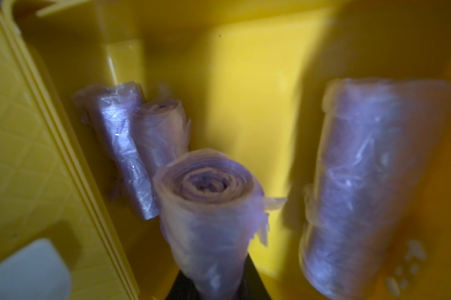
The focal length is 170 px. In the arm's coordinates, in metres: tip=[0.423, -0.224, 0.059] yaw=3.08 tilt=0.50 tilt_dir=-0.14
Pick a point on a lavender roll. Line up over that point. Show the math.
Lavender roll: pixel (387, 118)
Where the gripper would land: (241, 198)
Offset right in the picture ≈ 0.057 m
Offset up in the picture ≈ 0.071 m
Picture right, in the arm's axes = (cos(yaw), sin(yaw)) = (cos(3.08), sin(3.08)) = (-0.998, 0.062)
Picture up, in the arm's axes = (-sin(yaw), cos(yaw)) = (-0.062, -0.998)
Move = offset right × picture right + offset up × picture up = 0.057 × (-0.998, 0.062) + 0.071 × (-0.062, -0.998) = (-0.061, -0.067) m
Target = tip + move = (0.423, -0.224) + (-0.061, -0.067) = (0.362, -0.291) m
Length of the move = √((-0.061)² + (-0.067)²) = 0.091 m
Already lined up (within 0.02 m)? 0.091 ≥ 0.02, so no
